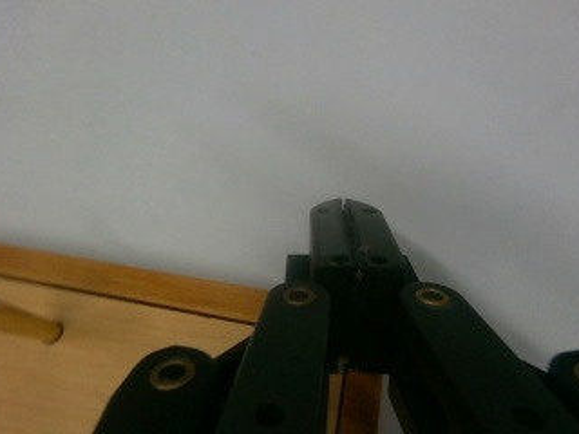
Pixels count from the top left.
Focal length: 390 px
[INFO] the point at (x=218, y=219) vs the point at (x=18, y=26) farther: the point at (x=18, y=26)
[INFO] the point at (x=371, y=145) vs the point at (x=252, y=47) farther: the point at (x=252, y=47)
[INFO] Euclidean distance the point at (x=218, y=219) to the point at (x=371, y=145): 6.3 centimeters
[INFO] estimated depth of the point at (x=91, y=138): 16.1 centimeters
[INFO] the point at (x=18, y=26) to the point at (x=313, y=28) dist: 14.7 centimeters
